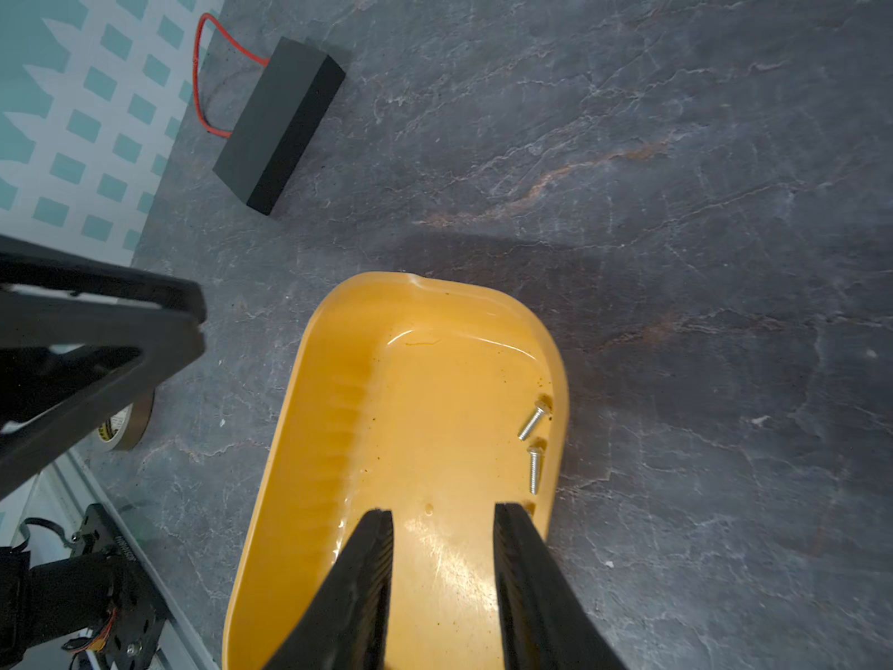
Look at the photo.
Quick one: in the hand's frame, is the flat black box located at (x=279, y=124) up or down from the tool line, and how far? up by 3.5 in
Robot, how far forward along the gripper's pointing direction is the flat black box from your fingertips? 14.3 in
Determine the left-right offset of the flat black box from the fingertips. left by 6.7 in
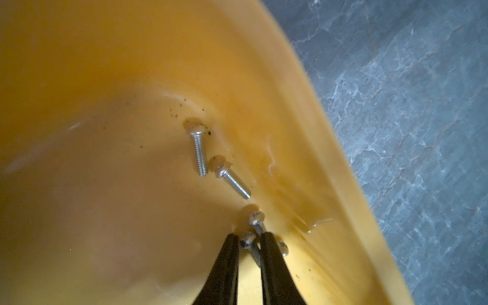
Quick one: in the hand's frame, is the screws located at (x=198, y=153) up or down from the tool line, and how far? up by 1.8 in
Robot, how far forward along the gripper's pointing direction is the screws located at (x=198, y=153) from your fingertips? 0.6 in
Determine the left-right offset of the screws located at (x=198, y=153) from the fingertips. left by 0.9 in
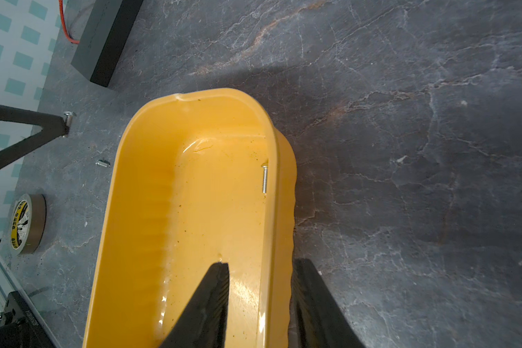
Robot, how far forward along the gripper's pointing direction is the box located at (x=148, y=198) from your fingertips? 5.4 in
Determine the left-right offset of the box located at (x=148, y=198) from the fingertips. left by 4.8 in
